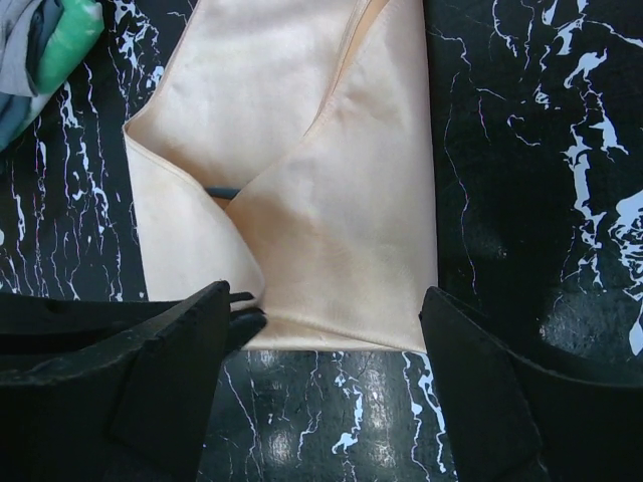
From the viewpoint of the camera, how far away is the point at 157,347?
9.0 centimetres

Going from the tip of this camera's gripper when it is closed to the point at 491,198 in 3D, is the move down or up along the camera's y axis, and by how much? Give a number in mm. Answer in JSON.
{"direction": "up", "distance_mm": 46}

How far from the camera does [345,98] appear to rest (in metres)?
0.263

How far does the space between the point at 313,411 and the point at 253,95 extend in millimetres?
237

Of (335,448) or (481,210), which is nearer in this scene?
(481,210)

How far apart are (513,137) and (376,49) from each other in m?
0.104

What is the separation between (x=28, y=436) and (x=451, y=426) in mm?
102

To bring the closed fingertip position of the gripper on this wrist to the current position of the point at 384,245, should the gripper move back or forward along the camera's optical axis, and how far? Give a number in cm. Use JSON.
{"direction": "forward", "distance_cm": 10.2}

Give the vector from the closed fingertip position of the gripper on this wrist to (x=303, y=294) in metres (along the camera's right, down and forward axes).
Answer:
(-0.013, 0.014, 0.118)

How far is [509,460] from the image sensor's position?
0.255 feet

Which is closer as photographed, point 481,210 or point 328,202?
point 481,210

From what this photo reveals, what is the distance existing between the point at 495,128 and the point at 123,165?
31.9 cm

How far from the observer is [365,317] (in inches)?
9.83

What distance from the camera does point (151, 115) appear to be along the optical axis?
344 mm

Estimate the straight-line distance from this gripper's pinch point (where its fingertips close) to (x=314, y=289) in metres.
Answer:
0.116

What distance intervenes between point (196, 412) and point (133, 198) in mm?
261

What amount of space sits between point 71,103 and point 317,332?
35.2 centimetres

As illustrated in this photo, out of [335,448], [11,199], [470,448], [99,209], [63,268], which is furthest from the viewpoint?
[11,199]

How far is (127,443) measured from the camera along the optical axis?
7.6cm

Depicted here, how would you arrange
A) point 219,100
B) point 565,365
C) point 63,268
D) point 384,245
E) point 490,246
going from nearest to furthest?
point 565,365, point 490,246, point 384,245, point 219,100, point 63,268

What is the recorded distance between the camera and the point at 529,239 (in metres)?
0.217

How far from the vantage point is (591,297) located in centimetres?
20.5

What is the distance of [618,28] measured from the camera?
0.198 meters

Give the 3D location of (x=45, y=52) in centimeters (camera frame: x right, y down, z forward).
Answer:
(-26.2, -18.0, 36.4)

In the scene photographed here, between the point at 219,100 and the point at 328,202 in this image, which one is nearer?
the point at 328,202

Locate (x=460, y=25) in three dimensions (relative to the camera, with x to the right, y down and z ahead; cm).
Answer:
(8.0, -13.1, 23.1)

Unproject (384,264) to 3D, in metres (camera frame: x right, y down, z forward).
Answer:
(0.037, 0.012, 0.250)
